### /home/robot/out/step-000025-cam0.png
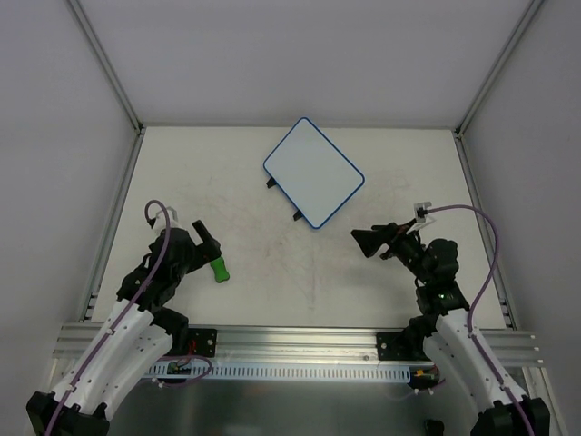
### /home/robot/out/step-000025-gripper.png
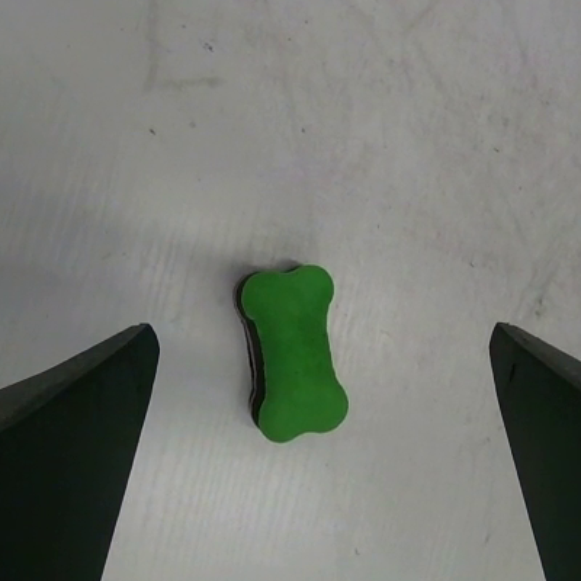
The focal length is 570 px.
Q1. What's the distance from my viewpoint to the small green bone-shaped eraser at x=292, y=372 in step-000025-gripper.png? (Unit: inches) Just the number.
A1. 9.2

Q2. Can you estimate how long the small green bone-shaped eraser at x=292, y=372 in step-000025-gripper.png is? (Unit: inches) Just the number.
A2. 2.7

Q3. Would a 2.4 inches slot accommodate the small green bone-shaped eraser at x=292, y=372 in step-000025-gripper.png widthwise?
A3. Yes.

